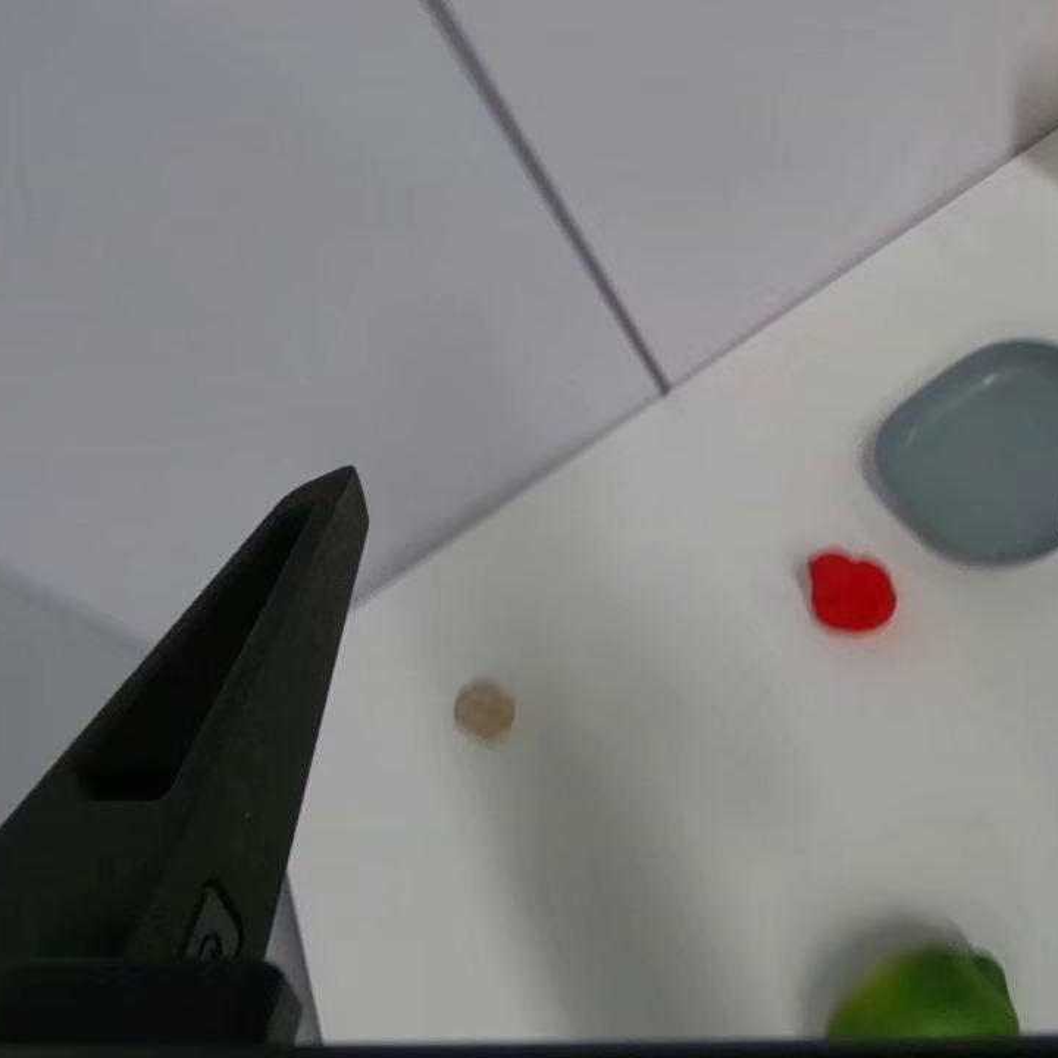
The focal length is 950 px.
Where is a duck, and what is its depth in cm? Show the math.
Position in the image: (850, 589)
Edge pixels: (805, 592), (897, 592)
Span in the image = 897 − 805 = 92 px
Physical span ≈ 5.1 cm
Depth = focal length × physical span ÷ span in the image = 950 × 5.1 ÷ 92 = 52.7 cm
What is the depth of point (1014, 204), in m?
0.652
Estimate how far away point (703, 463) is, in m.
0.645
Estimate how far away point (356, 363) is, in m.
0.573
